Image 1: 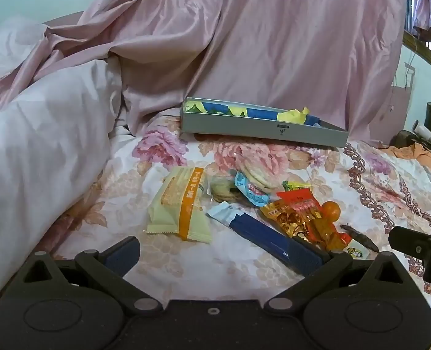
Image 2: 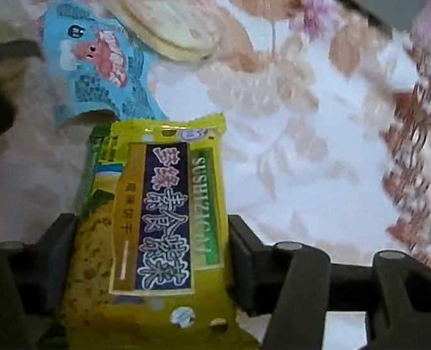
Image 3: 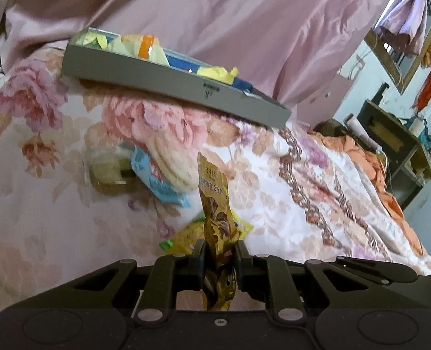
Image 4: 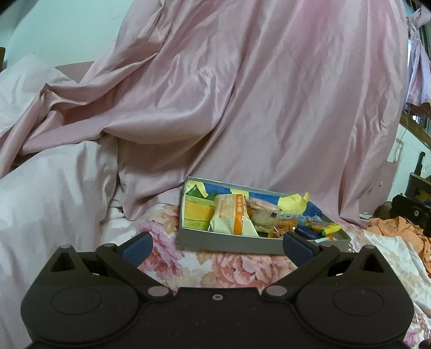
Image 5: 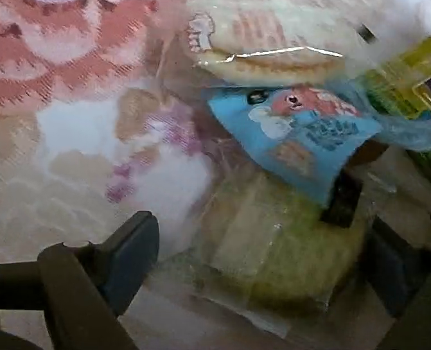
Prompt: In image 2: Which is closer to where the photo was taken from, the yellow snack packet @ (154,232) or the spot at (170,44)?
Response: the yellow snack packet @ (154,232)

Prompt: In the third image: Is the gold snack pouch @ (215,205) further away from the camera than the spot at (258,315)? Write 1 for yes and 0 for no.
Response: 1

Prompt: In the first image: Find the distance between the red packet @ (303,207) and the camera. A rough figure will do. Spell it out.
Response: thirty-three centimetres

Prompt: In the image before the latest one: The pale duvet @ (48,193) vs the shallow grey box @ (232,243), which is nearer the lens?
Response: the pale duvet

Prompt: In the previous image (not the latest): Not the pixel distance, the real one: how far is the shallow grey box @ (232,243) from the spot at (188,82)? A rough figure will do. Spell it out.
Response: thirty-eight centimetres

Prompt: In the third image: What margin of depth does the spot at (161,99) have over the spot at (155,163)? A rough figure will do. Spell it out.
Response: six centimetres

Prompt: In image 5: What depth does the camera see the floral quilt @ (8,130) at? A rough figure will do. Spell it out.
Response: eighteen centimetres

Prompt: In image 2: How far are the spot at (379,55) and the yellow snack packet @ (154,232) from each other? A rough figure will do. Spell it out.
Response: twenty-seven centimetres

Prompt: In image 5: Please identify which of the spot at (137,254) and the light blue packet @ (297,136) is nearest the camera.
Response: the spot at (137,254)

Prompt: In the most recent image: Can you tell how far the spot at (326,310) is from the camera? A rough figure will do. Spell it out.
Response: fourteen centimetres

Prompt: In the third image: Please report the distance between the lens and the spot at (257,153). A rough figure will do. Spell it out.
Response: thirty-nine centimetres

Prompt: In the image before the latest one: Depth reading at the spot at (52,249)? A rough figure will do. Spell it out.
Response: fifteen centimetres

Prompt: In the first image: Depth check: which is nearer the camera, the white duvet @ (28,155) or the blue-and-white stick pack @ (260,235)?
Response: the white duvet

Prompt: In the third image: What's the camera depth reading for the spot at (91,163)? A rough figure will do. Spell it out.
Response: twenty-two centimetres

